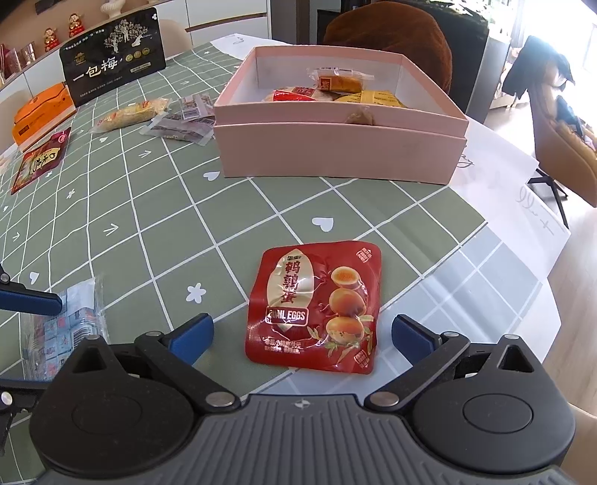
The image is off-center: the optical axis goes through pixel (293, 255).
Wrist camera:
Prompt: Camera-frame coordinates of the red quail-egg pouch (x right, y up, z backward), in cm?
Response: (0.8, -2.9, -14.7)

Prompt: Along the camera axes (x right, y up, z backward), how far is the long yellow snack from the camera in each direction? Give signed values in cm.
Response: (-23.4, 18.9, -29.5)

